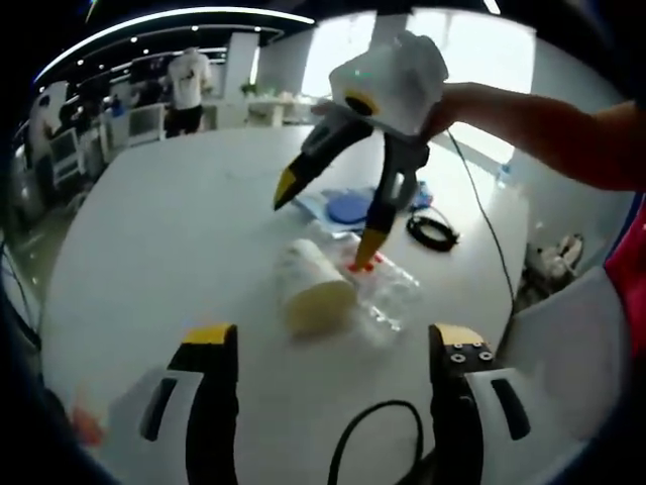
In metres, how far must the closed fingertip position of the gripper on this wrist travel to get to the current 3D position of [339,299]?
0.068

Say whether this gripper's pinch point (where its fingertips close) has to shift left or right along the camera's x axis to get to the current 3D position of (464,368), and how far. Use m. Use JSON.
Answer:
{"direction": "right", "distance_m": 0.057}

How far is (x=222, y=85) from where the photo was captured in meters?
3.792

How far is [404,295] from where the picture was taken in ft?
0.721

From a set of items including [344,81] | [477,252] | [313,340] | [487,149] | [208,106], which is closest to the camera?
[344,81]

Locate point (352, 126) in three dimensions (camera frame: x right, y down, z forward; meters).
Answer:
(0.019, -0.102, 0.181)

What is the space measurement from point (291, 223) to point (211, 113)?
300.6 centimetres

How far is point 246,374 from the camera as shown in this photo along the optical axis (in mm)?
153

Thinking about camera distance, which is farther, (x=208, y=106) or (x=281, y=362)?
(x=208, y=106)

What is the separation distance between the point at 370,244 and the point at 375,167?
56.0cm

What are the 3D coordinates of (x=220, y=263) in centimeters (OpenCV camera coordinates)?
(-14.4, 3.4, 25.0)

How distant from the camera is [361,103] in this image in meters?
0.126

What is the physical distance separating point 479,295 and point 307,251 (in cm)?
29.1

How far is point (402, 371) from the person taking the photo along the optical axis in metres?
0.181

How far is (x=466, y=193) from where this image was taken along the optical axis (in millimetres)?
714

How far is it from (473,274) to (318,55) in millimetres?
4652

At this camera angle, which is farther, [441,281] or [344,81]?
[441,281]

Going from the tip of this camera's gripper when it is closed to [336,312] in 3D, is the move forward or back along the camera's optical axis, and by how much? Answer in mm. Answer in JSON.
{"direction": "forward", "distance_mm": 79}

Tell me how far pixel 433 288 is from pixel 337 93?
278 millimetres

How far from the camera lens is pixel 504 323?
0.240 meters

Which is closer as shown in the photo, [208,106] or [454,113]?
[454,113]

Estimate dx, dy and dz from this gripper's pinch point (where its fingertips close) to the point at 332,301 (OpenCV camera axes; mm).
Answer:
(3, 8, 65)

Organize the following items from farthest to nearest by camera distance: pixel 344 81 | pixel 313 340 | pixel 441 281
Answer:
pixel 441 281
pixel 313 340
pixel 344 81

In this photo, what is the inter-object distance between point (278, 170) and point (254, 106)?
141.12 inches

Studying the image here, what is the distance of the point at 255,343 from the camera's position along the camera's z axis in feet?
0.596

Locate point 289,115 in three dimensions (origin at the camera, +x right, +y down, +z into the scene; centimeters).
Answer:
(-64.9, -184.2, 284.6)

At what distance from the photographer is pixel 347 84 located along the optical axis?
114 mm
